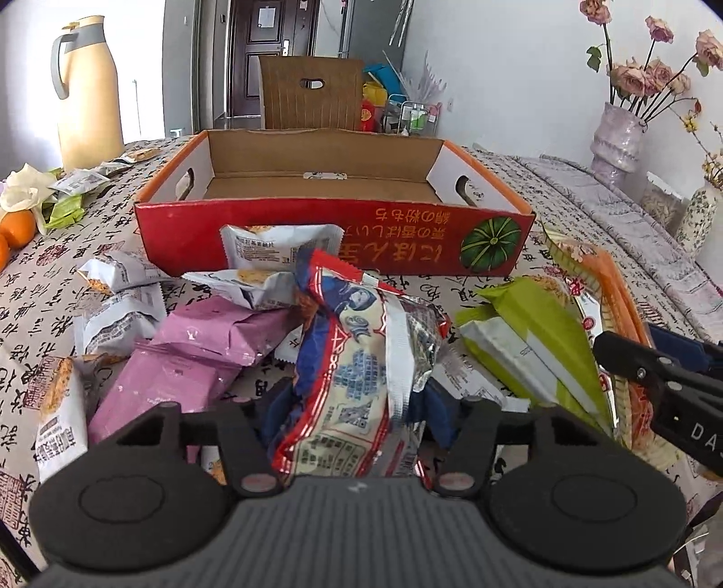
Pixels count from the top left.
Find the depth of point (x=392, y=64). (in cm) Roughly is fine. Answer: 247 centimeters
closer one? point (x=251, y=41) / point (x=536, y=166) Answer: point (x=536, y=166)
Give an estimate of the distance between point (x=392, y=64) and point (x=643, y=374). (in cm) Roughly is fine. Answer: 320 centimeters
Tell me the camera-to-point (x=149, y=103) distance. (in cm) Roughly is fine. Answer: 195 centimeters
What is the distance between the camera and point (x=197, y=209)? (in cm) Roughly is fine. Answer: 21 centimeters
